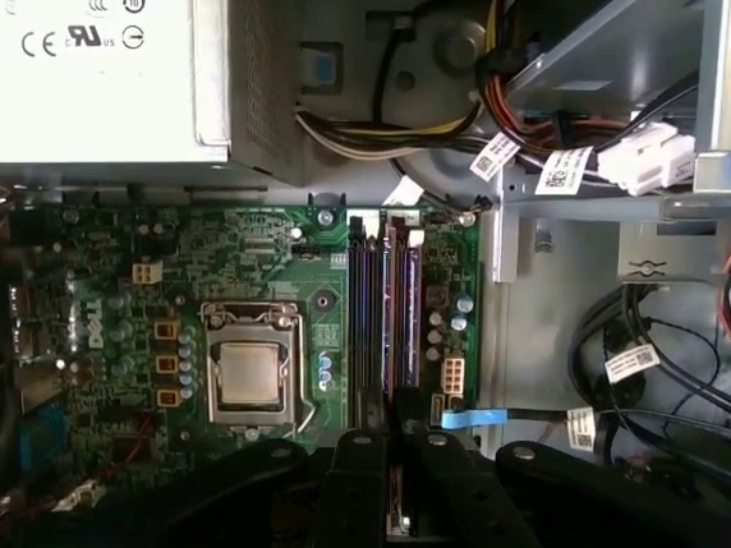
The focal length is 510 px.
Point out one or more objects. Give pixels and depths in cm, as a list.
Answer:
- silver power supply [69,51]: 11.1 cm
- motherboard [106,251]: 25.9 cm
- processor socket [251,374]: 26.3 cm

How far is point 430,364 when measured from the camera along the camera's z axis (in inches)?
10.27

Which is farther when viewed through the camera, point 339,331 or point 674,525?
point 339,331

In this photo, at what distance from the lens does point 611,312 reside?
271 millimetres

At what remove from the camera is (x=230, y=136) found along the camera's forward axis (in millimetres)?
114

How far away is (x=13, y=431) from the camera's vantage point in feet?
0.712

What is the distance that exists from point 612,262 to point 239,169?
22.4 cm

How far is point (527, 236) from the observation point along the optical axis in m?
0.277

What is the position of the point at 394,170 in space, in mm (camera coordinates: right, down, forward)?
(15, -54, 263)

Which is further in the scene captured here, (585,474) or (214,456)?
(214,456)

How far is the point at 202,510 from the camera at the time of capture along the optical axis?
0.088m

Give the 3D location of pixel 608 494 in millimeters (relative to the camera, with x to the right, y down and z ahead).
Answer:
(44, 40, 92)

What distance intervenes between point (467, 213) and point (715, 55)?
14.9cm

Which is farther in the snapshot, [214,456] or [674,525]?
[214,456]

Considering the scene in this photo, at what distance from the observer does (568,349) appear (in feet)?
0.941

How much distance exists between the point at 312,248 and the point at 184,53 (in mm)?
153

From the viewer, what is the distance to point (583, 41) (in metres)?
0.145

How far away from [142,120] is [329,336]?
0.171m
